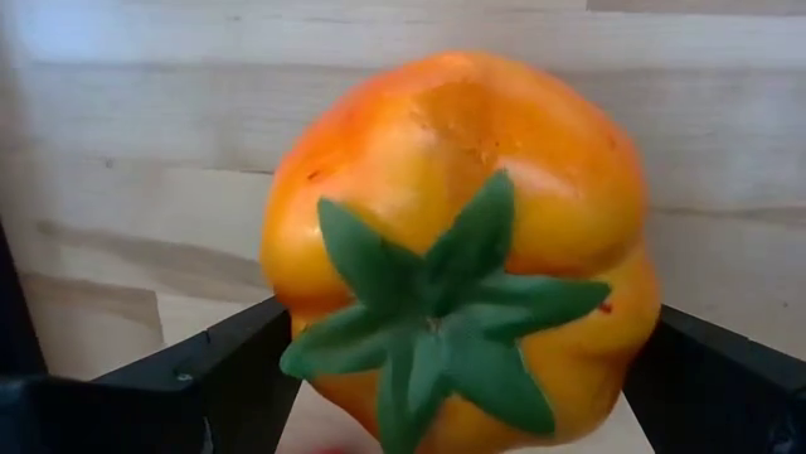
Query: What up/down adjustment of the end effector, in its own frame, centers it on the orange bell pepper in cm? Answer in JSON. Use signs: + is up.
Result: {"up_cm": 3}
